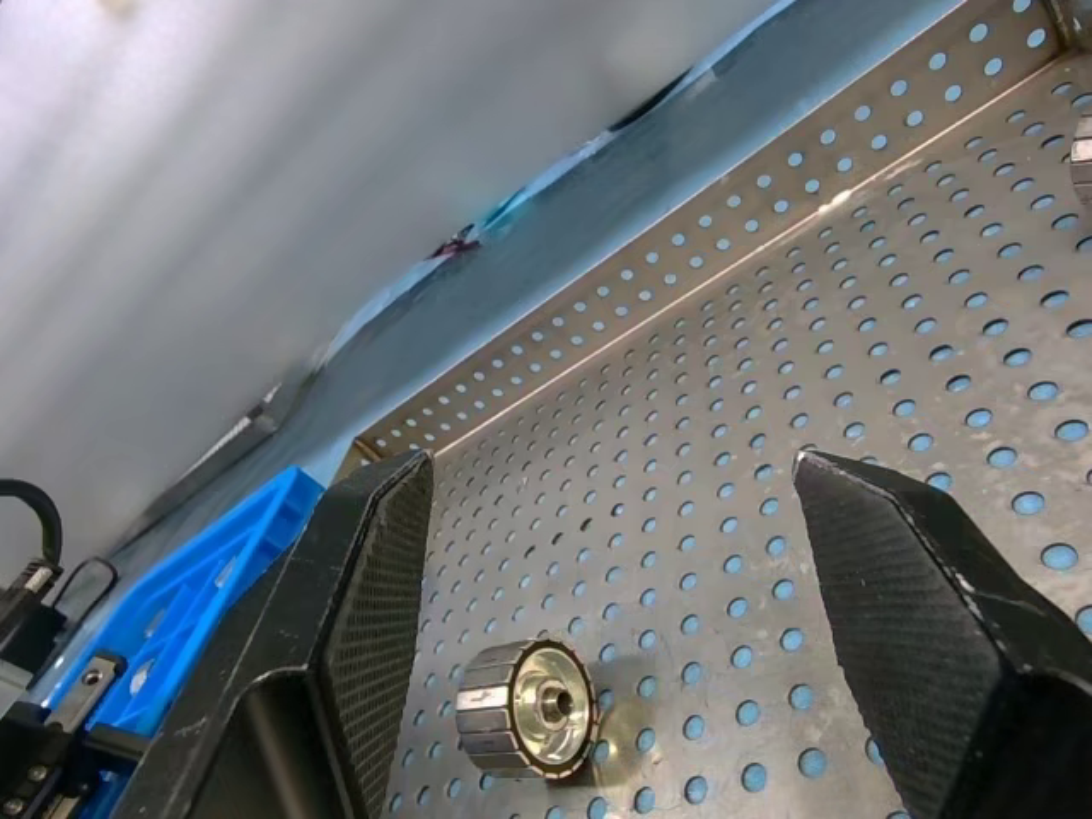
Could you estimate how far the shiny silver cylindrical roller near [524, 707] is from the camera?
about 0.179 m

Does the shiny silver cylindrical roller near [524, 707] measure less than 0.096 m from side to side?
yes

